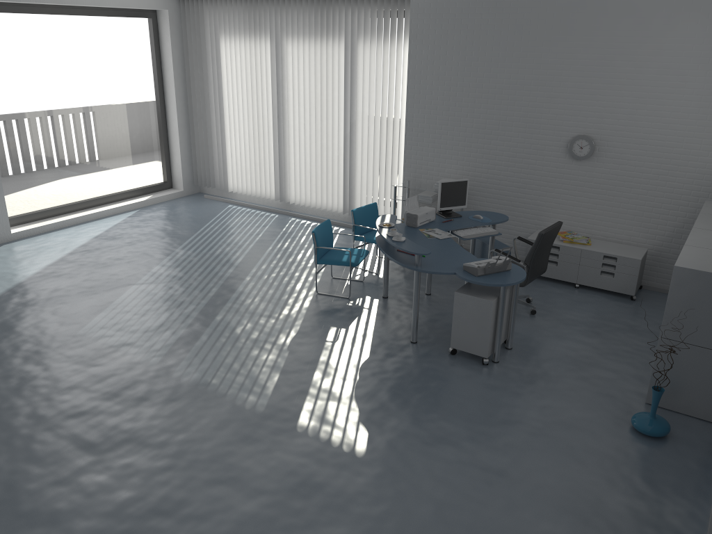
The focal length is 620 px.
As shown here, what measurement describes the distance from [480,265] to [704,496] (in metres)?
2.28

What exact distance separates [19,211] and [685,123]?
331 inches

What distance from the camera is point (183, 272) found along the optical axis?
7.25m

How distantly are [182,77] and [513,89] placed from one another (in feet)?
18.3

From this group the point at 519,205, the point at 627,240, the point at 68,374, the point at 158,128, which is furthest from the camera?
the point at 158,128

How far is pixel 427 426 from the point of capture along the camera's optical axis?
4.48 meters

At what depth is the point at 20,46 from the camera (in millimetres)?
8137

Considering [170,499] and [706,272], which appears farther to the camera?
[706,272]

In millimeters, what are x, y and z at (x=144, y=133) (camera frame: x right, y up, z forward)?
(-3453, 2172, 10056)

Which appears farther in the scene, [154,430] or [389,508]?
[154,430]

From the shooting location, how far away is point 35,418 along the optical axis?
4.50 meters

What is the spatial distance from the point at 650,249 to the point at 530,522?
4.32m

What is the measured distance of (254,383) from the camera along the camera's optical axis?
4.99 meters

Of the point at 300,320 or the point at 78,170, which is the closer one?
the point at 300,320

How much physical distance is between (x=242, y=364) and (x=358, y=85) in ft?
15.3

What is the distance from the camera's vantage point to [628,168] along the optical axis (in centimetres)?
676

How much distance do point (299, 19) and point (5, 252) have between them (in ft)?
16.3

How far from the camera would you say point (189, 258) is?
7.71 metres

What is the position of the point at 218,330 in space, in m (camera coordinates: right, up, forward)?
(-1.31, -0.60, 5.86)

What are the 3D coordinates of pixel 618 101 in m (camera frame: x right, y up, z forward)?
(2.82, 1.78, 6.62)

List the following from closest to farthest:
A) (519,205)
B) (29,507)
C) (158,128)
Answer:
(29,507) → (519,205) → (158,128)

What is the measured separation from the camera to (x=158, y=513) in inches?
143

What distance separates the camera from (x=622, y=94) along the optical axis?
6.58 meters
